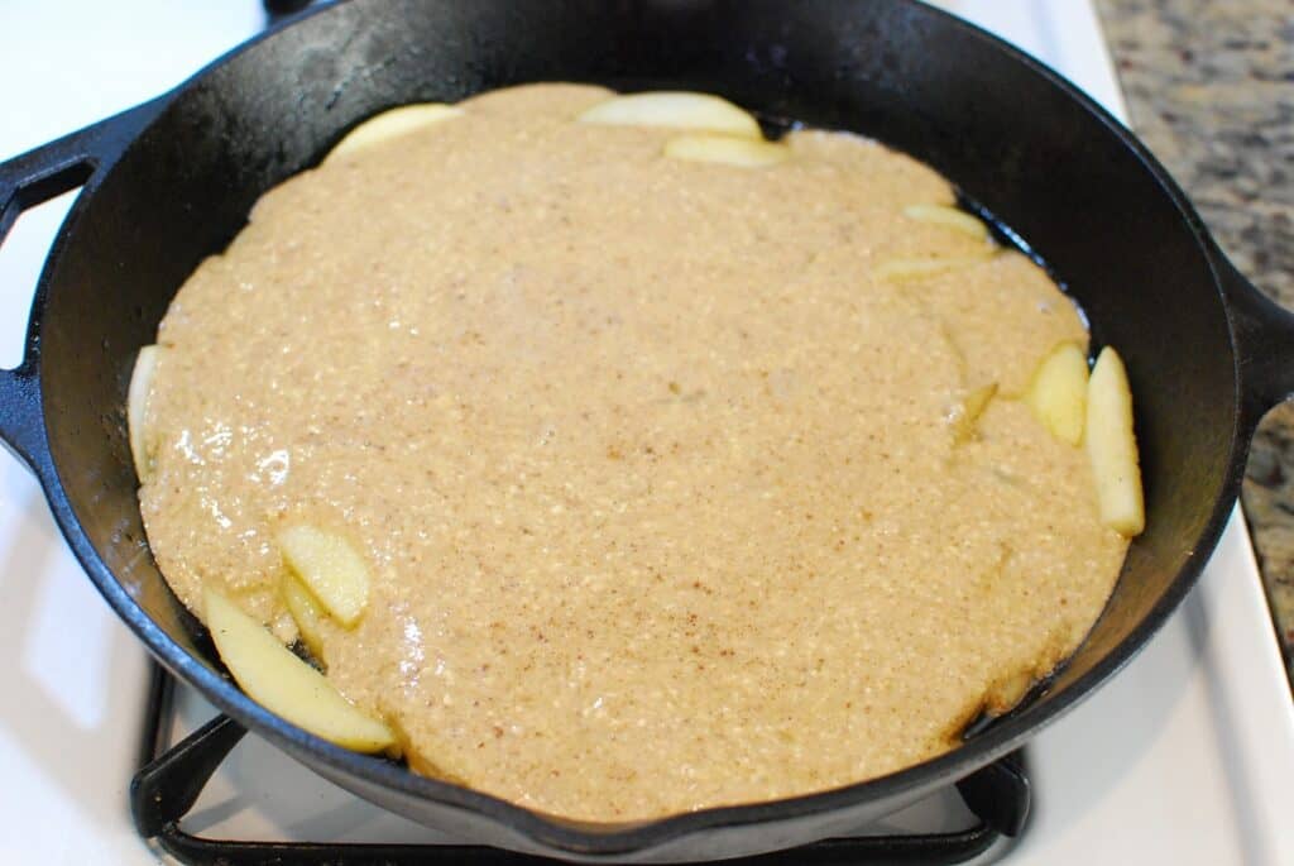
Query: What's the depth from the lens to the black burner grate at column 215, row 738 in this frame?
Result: Approximately 46.9 cm
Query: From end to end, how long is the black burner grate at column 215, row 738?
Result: Approximately 21.5 cm
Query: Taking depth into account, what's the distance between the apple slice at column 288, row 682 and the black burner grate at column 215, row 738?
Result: Approximately 2.6 cm
